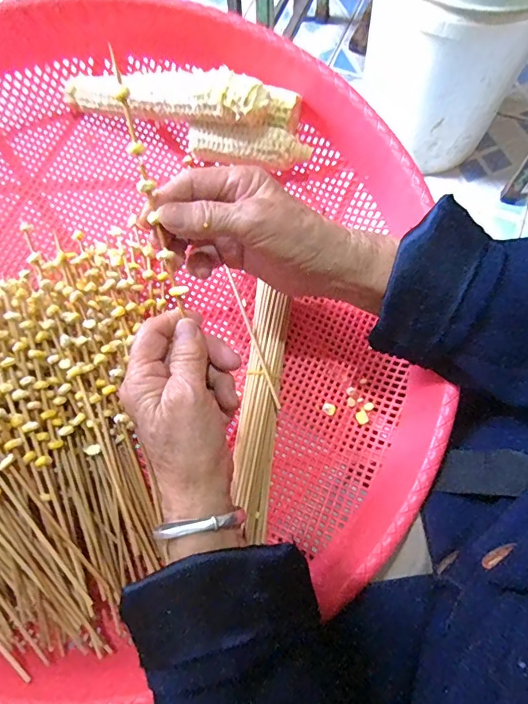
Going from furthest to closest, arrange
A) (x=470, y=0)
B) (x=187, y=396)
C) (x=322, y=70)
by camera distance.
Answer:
(x=470, y=0), (x=322, y=70), (x=187, y=396)

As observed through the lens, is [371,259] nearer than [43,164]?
Yes

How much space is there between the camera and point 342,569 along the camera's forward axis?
0.304 meters

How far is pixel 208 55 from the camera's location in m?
0.400

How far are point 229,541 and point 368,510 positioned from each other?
0.119 m

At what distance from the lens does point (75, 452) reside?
327 millimetres

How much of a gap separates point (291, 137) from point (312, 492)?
29.5 cm

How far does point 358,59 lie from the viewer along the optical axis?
102.6cm

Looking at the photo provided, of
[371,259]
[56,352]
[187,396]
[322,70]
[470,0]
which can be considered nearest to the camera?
[187,396]

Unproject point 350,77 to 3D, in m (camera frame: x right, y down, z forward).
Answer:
(0.195, -0.614, 1.029)

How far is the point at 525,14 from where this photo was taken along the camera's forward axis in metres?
0.626

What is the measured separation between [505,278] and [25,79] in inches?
16.80

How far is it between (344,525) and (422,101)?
0.747m

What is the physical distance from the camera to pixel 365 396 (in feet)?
1.249

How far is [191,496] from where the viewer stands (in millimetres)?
250

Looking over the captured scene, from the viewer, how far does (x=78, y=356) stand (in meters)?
0.338

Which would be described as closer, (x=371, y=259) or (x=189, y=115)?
(x=371, y=259)

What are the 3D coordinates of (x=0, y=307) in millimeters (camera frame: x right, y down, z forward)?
(-192, -32, 332)

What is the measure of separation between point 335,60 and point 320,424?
1.014m

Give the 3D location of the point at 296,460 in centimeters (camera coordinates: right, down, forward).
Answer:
(2.6, 8.7, 36.5)

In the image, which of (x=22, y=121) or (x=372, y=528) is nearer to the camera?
(x=372, y=528)

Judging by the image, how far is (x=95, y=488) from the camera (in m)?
0.330

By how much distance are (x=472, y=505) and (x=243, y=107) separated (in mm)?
332
